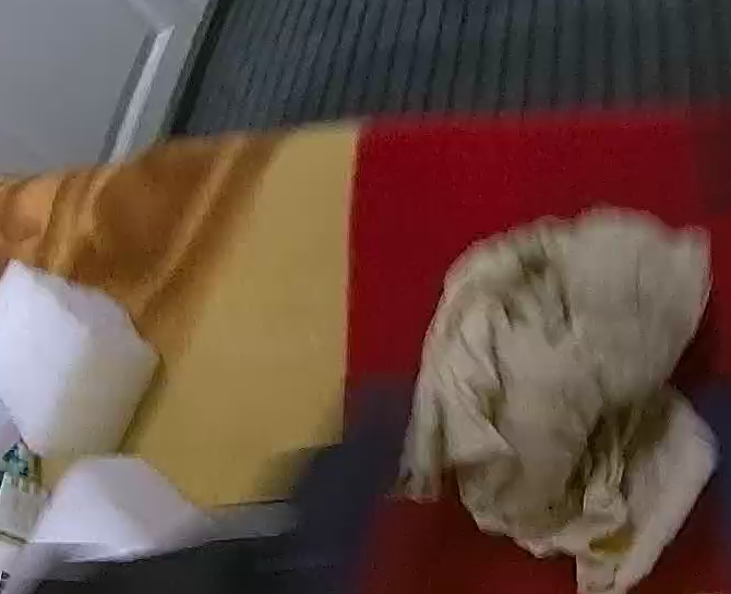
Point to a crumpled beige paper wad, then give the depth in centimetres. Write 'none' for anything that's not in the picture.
<568, 364>, 9.7 cm
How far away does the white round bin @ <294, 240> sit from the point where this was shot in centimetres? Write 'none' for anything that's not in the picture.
none
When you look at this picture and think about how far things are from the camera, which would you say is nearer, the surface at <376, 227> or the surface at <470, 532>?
The surface at <470, 532>
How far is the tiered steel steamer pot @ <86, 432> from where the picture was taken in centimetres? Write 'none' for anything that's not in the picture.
none
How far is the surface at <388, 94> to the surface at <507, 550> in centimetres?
82.2 cm
